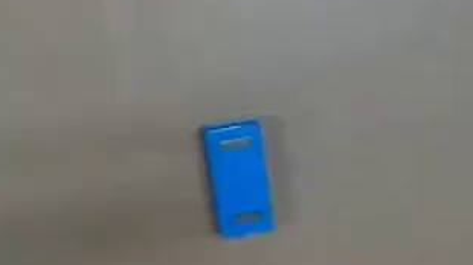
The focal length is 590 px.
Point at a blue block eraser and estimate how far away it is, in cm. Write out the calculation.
Pixel: (232, 143)
Edges: (230, 123), (248, 235)
Size in the image = sqrt((248 - 230)**2 + (235 - 123)**2) = 113 px
Actual size ~ 10.8 cm
Distance = focal length * actual size / size in the image = 590 * 10.8 / 113 = 56.4 cm
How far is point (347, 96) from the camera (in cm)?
58.5
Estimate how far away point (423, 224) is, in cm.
59.0
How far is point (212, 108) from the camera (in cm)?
58.7
